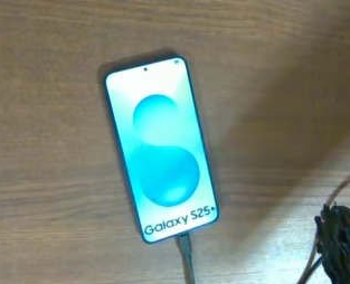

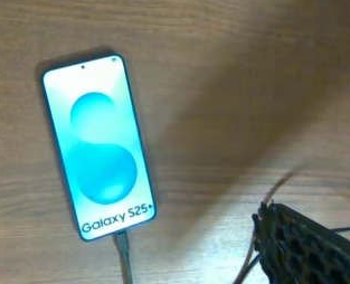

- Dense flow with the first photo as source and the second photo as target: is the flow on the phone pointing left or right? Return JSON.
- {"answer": "left"}
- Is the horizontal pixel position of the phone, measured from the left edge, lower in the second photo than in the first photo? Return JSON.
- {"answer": "yes"}
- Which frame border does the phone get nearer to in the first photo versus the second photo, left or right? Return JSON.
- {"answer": "right"}
